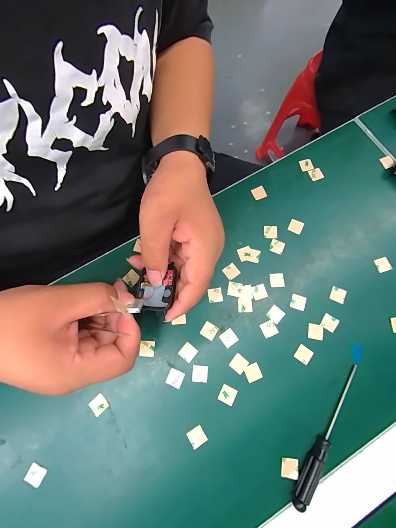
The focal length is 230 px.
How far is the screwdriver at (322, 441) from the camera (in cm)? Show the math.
Opposite edges: (352, 366), (301, 512)
Physical size across the line of sight ≈ 14.4 cm
Size in pixels = √((352 − 301)² + (512 − 366)²) = 155 px
Depth = focal length × physical size / size in pixels = 230 × 14.4 / 155 = 21.4 cm
